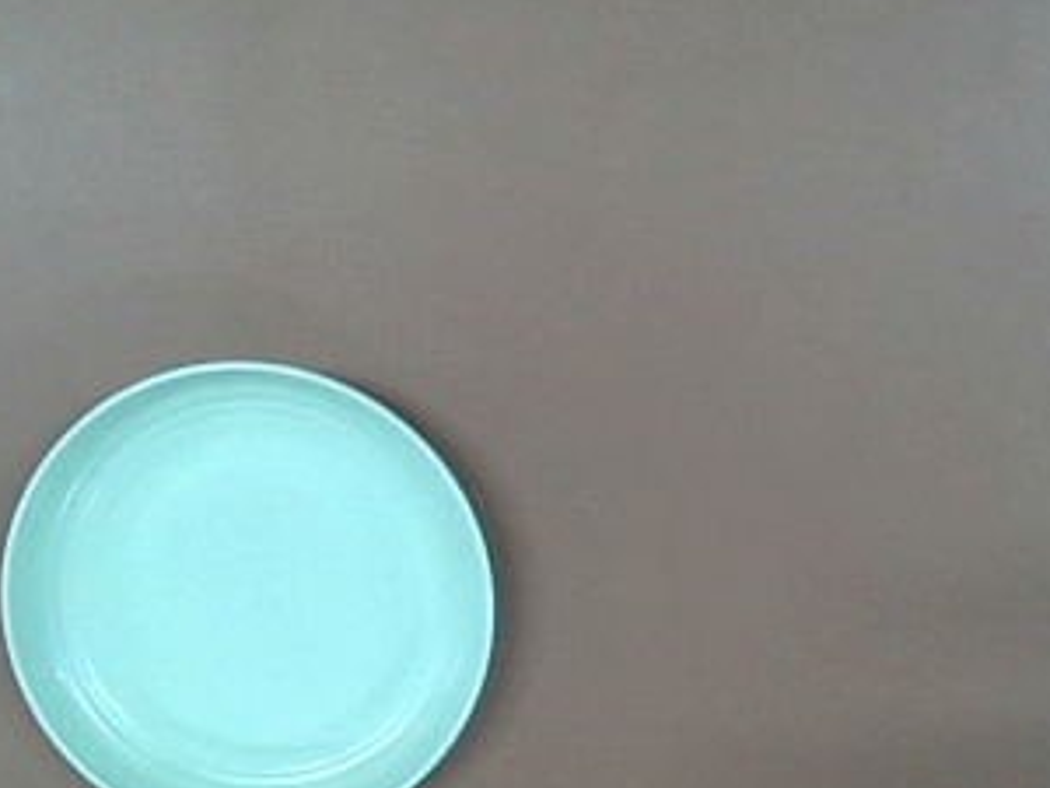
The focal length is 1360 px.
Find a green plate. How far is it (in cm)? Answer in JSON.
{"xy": [243, 600], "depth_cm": 56.5}
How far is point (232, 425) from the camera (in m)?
0.547
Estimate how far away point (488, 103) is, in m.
0.528
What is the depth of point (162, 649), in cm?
56.9
